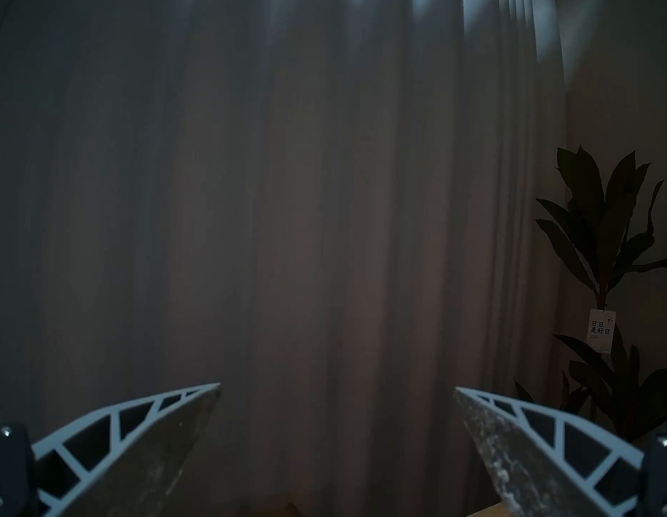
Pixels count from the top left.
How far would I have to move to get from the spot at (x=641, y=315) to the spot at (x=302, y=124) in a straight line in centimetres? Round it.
130 cm
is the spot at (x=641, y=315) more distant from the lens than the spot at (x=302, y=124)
yes
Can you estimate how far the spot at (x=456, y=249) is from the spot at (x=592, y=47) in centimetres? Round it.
116 cm
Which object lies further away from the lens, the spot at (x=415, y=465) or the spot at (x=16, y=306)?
the spot at (x=415, y=465)
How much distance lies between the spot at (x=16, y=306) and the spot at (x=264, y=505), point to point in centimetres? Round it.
81 cm
